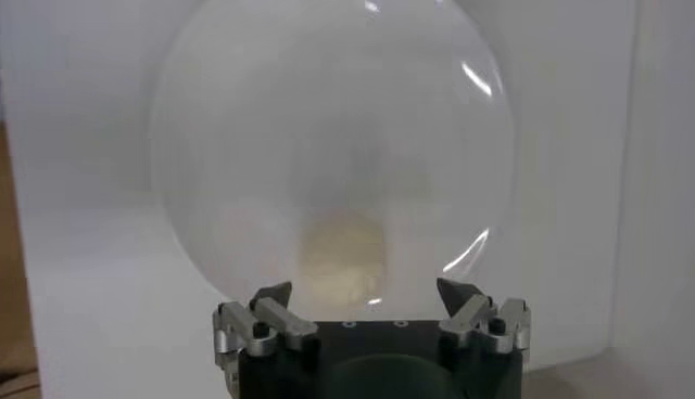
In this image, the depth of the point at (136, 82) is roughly 27.2 centimeters.
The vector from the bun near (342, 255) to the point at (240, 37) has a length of 19.7 centimeters.
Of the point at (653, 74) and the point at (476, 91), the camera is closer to the point at (476, 91).
